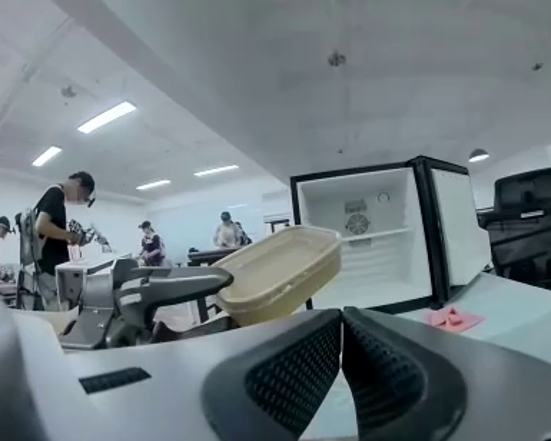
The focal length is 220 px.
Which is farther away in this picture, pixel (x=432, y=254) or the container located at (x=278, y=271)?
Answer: Pixel (x=432, y=254) is further away.
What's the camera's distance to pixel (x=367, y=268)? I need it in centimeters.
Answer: The camera is 78.0 cm from pixel (x=367, y=268).
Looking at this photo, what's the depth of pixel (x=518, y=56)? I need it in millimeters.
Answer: Its depth is about 1472 mm.
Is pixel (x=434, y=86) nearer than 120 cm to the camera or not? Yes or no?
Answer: no
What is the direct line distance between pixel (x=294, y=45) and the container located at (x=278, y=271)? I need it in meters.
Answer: Around 3.131 m.
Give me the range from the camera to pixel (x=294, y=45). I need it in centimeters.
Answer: Close to 234.5 cm.
